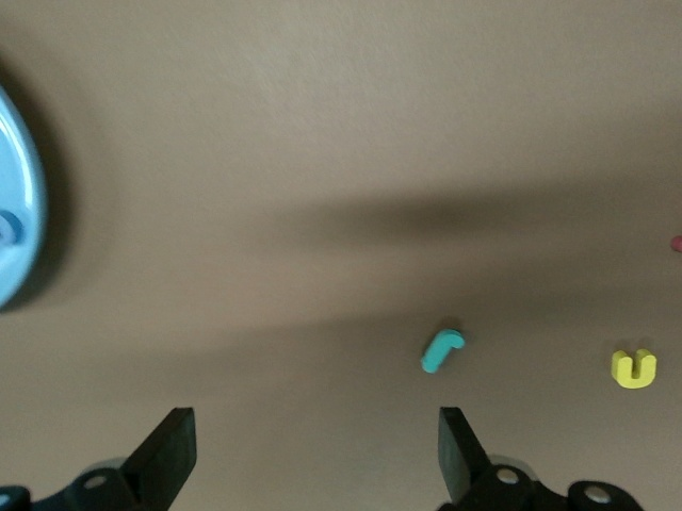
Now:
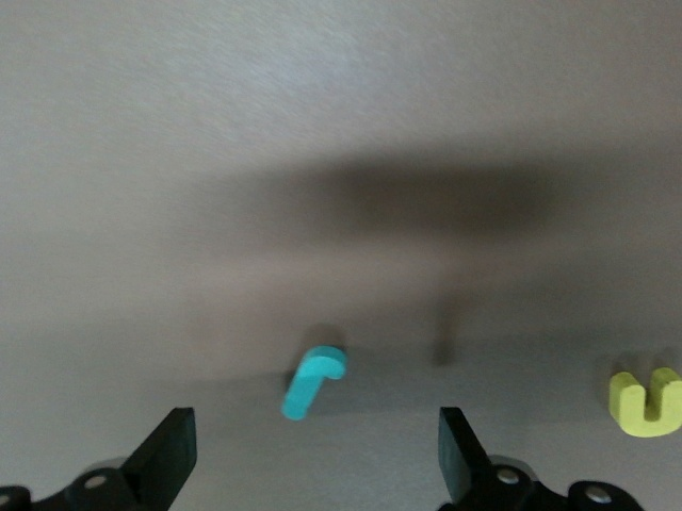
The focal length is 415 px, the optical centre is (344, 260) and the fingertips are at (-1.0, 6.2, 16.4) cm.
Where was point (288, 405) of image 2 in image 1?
[427, 362]
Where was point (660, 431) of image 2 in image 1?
[641, 384]
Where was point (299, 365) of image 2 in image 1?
[434, 339]
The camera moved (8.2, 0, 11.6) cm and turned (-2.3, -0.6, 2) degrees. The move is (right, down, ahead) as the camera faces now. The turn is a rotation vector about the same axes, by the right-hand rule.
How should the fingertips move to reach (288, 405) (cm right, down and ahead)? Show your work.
Same point in image 1: (427, 362)
Lens distortion: small
With the camera's turn undone = (427, 362) rotated by (2.3, 0.6, -2) degrees = (434, 342)
Parallax in x = 434 - 288 = 146 px
Pixels from centre = 434 - 344 = 90 px
Depth = (focal length · move right - pixels from centre · move ahead) / parallax = (415 · 8.2 - 90 · 11.6) / 146 = (3403 - 1044) / 146 = 2359 / 146 = 16.2 cm
Right of the camera = (x - centre x) · depth / focal length = (288 - 344) · 16.2 / 415 = -2.2 cm
Down from the camera = (y - centre y) · depth / focal length = (405 - 260) · 16.2 / 415 = 5.7 cm
From the fingertips = (right, down, depth) - fingertips = (-2.2, 5.7, 16.2) - (-1.0, 6.2, 16.4) = (-1.2, -0.5, -0.2) cm
Between the fingers? yes
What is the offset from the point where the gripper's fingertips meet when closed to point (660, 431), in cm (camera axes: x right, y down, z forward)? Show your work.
Same point in image 1: (641, 384)
Lens distortion: small
With the camera's turn undone = (641, 384) rotated by (2.3, 0.6, -2) degrees = (648, 357)
Parallax in y = 357 - 431 = -74 px
Pixels from centre = 357 - 260 = 97 px
Depth = (focal length · move down - pixels from centre · move ahead) / parallax = (415 · 0 - 97 · 11.6) / (-74) = (0 - 1125.2) / (-74) = -1125.2 / (-74) = 15.2 cm
Right of the camera ≈ 11.7 cm
Down from the camera ≈ 6.4 cm
From the fingertips = (right, down, depth) - fingertips = (11.7, 6.4, 15.2) - (-1.0, 6.2, 16.4) = (12.7, 0.2, -1.2) cm
Between the fingers? no
